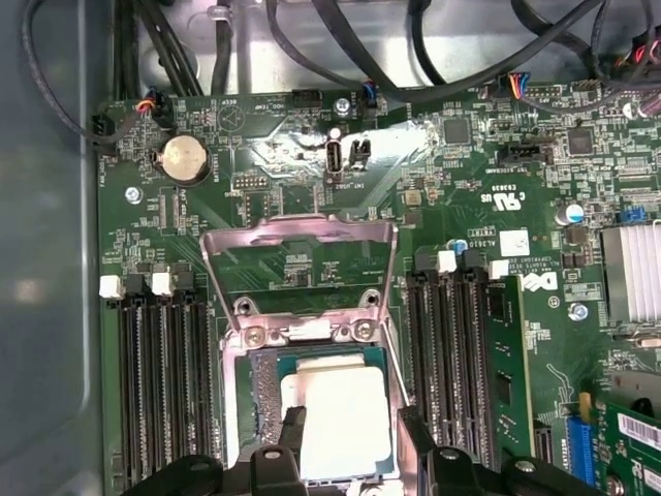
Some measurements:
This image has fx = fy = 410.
The camera's distance to the spot at (493, 56) is greater than its distance to the cpu near (341, 414) by 0.04 m.
Measured from the camera, the open motherboard socket near (266, 388) is 0.17 m away.
The Euclidean distance from the open motherboard socket near (266, 388) to the cpu near (341, 414) measures 0.03 m.
The spot at (281, 290) has a depth from the camera of 0.18 m.
From the lens, the spot at (147, 40) is about 0.20 m away.
Going straight from the spot at (281, 290) to the spot at (493, 56) covers 0.16 m.
